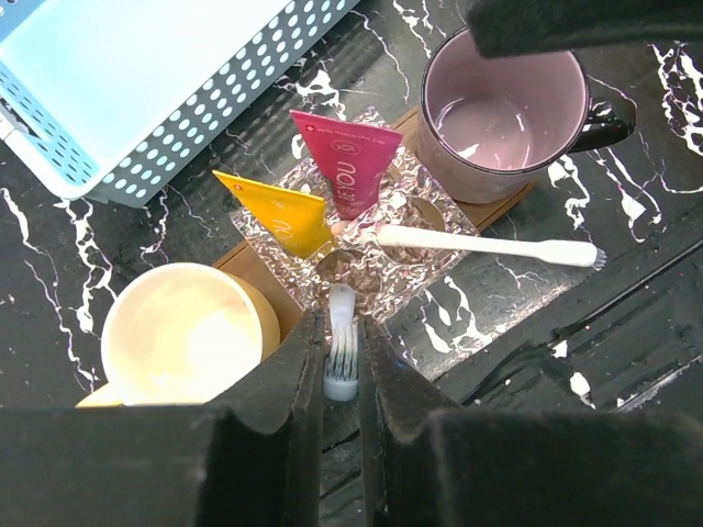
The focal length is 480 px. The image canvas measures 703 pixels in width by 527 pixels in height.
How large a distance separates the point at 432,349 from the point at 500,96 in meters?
0.18

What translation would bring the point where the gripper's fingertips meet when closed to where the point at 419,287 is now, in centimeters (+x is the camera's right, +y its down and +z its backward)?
(4.0, -0.6, -10.6)

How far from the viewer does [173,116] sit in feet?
1.01

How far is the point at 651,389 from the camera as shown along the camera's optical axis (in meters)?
0.34

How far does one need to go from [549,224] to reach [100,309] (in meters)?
0.35

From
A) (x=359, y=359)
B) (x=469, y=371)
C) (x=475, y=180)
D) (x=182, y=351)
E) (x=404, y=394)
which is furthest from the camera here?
(x=469, y=371)

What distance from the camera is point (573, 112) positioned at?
0.26 metres

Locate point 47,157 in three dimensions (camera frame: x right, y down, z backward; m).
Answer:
(-0.195, -0.068, -0.301)

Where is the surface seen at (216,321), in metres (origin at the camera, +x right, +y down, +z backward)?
(-0.069, 0.030, -0.244)

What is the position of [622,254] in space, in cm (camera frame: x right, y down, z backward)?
(20.4, -0.7, -35.6)

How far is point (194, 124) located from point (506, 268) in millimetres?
250

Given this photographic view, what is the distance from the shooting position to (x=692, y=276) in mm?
353

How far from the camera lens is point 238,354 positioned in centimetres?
23.8

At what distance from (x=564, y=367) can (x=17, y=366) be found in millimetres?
419

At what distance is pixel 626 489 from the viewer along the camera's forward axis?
0.099 feet

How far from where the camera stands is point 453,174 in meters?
0.27

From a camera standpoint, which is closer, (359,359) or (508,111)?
(359,359)

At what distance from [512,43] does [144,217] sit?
13.75 inches

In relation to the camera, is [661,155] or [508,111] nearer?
[508,111]

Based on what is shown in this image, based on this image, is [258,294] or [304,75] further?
[304,75]

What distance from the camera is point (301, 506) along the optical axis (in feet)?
0.24

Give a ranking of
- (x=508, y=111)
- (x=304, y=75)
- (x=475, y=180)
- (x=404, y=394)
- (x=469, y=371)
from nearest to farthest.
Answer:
(x=404, y=394) < (x=475, y=180) < (x=508, y=111) < (x=469, y=371) < (x=304, y=75)

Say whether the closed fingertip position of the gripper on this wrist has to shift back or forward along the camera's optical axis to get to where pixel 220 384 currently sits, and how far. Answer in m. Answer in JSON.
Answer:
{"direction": "forward", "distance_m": 0.088}

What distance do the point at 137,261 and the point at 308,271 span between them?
18.4 centimetres

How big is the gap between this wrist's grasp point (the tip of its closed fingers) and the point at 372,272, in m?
0.11

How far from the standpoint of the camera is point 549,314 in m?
0.35

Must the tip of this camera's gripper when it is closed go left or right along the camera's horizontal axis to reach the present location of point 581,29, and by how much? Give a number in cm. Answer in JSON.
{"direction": "right", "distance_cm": 4.0}
